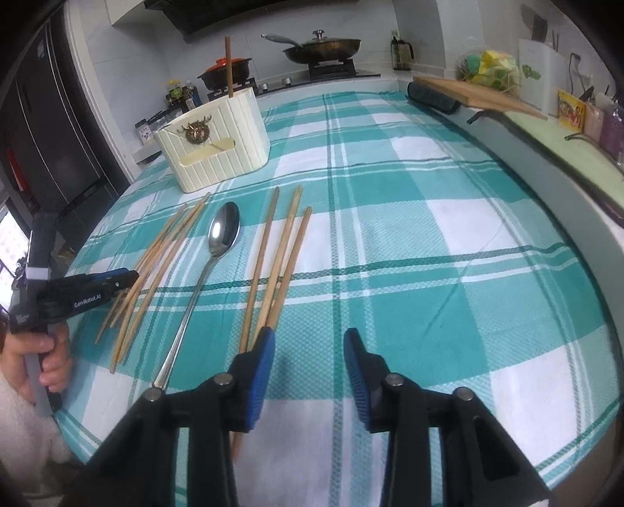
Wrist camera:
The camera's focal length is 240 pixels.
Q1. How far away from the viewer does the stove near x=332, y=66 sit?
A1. I'd estimate 675 millimetres.

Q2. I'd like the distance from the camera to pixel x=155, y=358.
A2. Roughly 163 millimetres from the viewpoint.

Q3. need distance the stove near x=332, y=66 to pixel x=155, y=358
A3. It's about 1023 millimetres.

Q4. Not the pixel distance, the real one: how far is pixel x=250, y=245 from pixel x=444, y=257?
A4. I get 174 millimetres.

